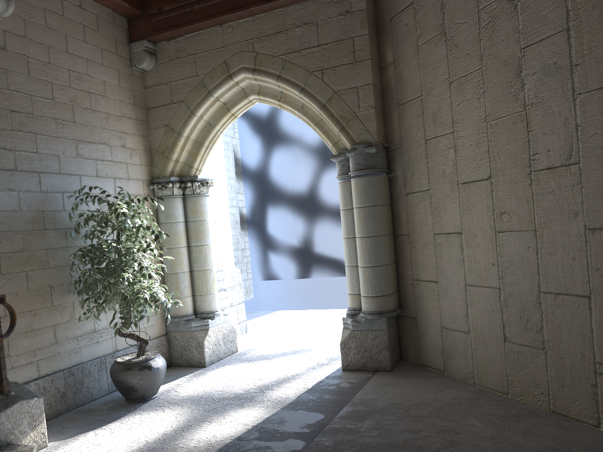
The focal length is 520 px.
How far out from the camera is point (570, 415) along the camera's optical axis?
2818mm

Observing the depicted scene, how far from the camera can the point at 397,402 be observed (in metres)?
3.32

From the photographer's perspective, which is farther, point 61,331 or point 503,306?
point 61,331

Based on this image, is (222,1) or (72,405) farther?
(222,1)

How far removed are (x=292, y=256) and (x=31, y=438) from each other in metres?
3.79

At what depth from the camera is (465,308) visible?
3.53 metres

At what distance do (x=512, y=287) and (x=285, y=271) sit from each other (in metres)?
8.15

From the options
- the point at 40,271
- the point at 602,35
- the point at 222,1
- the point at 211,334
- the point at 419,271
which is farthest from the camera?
the point at 211,334

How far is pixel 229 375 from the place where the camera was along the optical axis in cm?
433

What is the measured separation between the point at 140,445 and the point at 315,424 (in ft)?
3.34

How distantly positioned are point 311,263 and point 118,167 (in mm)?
2644

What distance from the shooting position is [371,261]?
401 centimetres

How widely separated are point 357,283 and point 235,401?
134 centimetres

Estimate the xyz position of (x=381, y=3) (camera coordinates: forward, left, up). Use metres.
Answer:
(4.11, -0.63, 1.95)

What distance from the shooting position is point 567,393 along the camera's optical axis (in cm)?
282

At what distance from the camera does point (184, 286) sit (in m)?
4.78

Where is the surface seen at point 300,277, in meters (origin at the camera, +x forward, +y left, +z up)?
(6.34, 0.02, -0.33)

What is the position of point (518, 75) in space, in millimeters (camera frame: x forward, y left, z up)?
(2921, -1215, 978)

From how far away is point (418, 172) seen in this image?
3869mm

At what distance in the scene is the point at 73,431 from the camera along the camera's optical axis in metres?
3.33

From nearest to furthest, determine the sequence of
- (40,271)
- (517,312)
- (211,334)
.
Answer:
(517,312)
(40,271)
(211,334)

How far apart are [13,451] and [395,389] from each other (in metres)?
2.33

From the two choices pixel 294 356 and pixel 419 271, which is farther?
pixel 294 356
